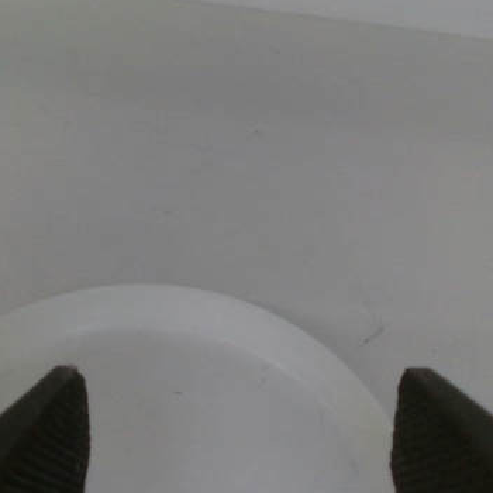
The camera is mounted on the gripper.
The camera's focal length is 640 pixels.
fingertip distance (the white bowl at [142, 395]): 14 cm
